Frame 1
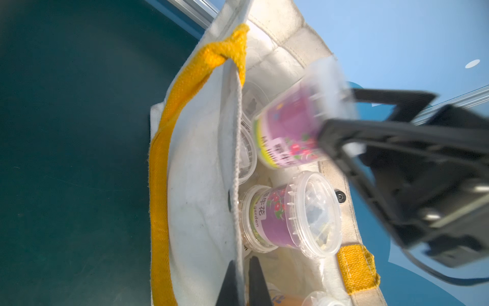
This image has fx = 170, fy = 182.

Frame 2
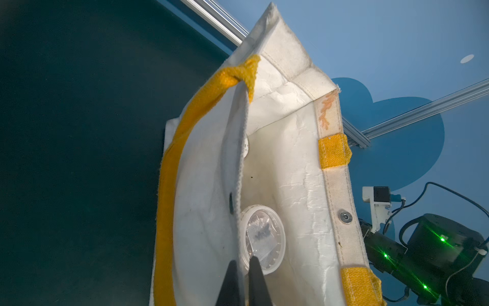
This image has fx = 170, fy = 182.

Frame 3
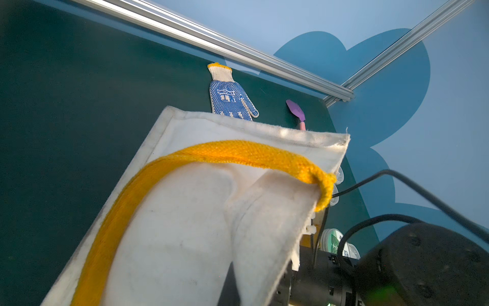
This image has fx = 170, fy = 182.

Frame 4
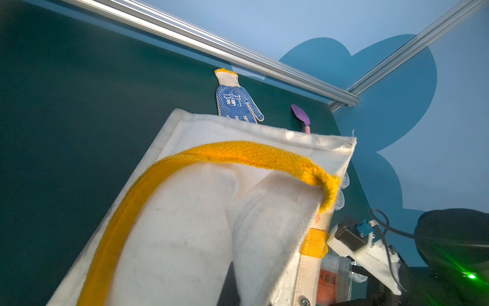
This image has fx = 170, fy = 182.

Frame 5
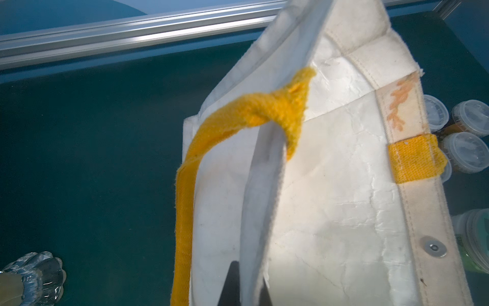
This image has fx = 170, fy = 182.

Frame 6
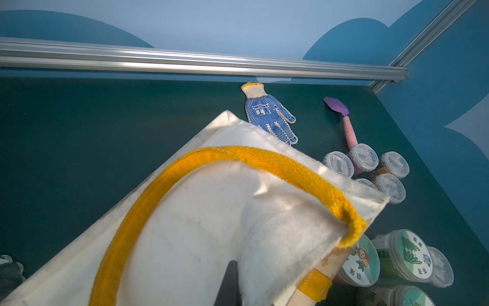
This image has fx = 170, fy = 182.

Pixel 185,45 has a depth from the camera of 399 mm.
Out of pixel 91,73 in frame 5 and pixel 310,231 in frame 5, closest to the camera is pixel 310,231 in frame 5.
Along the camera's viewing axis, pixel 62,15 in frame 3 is 300 mm out.
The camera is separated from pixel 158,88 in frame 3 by 351 mm.
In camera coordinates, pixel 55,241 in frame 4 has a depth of 213 mm.
